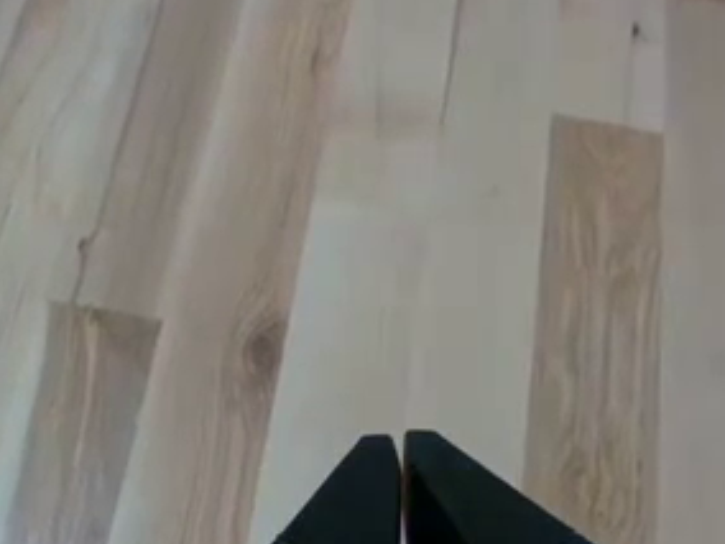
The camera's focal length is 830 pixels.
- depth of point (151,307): 0.287 m
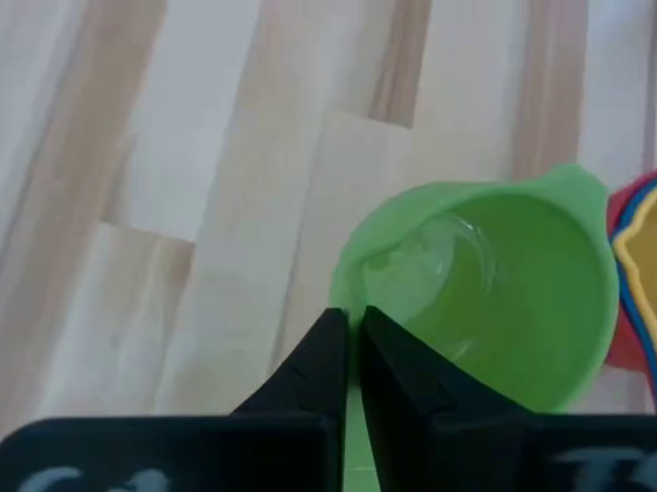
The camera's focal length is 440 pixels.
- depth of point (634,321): 0.157 m
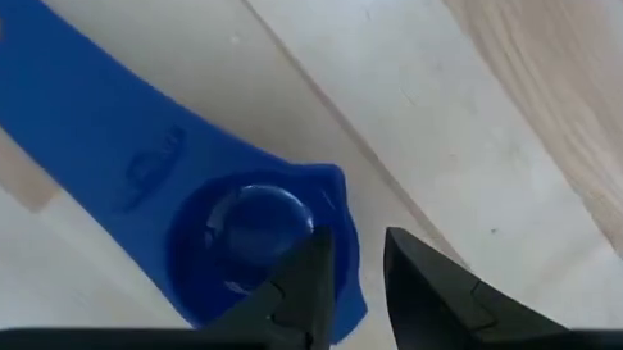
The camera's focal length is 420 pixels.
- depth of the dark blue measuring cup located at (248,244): 0.118 m
